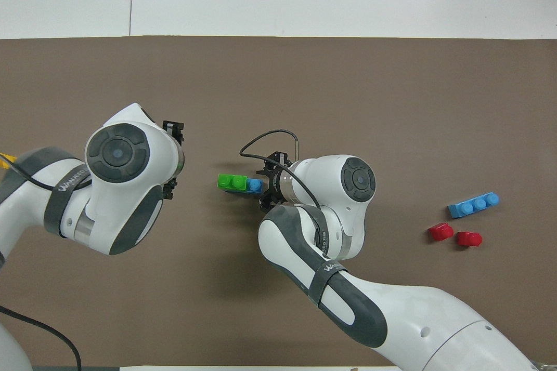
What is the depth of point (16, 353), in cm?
34.5
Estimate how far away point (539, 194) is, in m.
0.850
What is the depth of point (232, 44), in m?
0.894
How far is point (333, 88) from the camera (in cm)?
88.7
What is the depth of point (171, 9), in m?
0.910
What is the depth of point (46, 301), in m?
0.823
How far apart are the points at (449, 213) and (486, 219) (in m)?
0.088
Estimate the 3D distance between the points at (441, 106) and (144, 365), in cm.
93.3
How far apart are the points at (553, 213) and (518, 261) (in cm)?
14.3
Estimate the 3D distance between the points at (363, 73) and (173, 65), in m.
0.474
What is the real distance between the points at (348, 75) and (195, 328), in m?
0.708
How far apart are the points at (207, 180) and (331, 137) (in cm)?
32.1
